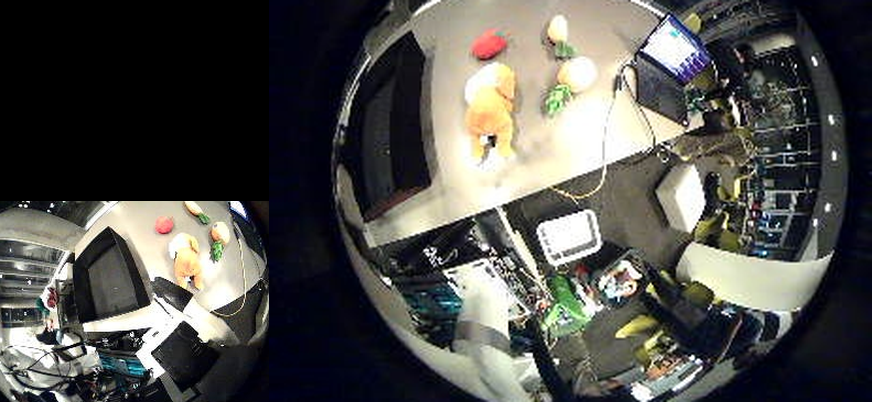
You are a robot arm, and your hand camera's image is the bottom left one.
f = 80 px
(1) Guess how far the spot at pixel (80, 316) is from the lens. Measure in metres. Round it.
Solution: approx. 0.41 m
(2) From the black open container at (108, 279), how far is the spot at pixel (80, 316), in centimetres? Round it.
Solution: approx. 28 cm
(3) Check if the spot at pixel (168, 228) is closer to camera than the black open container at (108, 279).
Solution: yes
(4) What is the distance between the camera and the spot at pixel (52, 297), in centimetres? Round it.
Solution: approx. 108 cm
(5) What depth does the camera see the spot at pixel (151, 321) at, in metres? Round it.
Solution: approx. 0.37 m
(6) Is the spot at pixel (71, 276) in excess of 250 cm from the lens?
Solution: no
